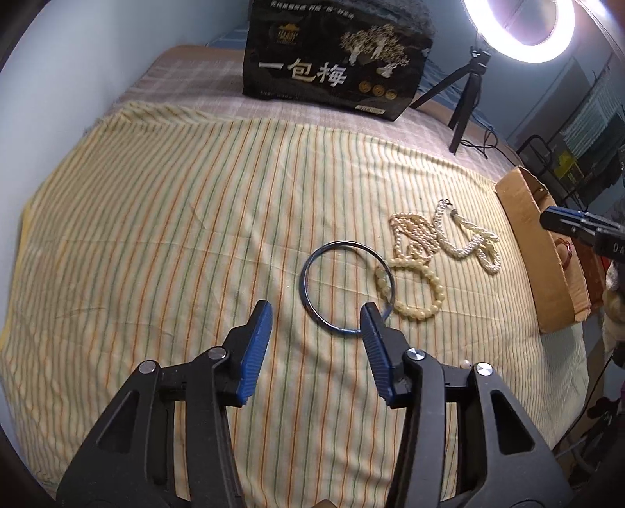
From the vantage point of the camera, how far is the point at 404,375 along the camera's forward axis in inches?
2.73

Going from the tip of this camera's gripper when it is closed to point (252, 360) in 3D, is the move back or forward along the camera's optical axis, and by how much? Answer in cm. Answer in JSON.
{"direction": "back", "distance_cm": 5.1}

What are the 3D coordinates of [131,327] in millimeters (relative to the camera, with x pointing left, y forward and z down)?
(119, 118, 53)

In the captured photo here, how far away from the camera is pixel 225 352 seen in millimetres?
75

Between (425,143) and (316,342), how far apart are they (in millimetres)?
322

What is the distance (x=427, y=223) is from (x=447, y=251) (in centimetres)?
3.5

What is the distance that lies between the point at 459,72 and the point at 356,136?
0.264m

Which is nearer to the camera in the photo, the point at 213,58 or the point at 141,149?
the point at 141,149

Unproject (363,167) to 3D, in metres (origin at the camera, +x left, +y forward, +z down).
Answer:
(-0.053, 0.238, -0.083)

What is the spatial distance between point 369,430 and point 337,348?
67mm

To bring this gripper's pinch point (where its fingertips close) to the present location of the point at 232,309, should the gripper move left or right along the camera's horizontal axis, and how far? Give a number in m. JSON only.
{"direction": "left", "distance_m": 0.051}

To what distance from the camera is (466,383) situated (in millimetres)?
61

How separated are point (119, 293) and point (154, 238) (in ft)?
0.158

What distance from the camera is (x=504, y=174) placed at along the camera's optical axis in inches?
15.26

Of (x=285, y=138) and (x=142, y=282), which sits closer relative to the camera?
(x=142, y=282)

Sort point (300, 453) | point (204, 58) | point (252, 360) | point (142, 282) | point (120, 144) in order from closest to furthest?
point (252, 360) → point (300, 453) → point (142, 282) → point (120, 144) → point (204, 58)

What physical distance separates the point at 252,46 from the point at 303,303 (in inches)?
11.15

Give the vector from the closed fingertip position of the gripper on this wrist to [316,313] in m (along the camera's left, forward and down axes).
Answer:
(-0.003, 0.025, 0.010)

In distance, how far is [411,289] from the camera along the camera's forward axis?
0.620 ft

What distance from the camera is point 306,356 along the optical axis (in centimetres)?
14.4

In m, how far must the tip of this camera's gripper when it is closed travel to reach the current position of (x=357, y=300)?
0.052

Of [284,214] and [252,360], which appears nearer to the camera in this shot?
[252,360]

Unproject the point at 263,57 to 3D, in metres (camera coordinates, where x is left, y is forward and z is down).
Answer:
(0.059, 0.218, -0.226)

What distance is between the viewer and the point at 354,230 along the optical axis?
199 millimetres

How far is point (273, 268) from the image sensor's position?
0.541 ft

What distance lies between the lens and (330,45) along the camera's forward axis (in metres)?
0.218

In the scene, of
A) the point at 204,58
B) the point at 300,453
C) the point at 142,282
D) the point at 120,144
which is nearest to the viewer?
the point at 300,453
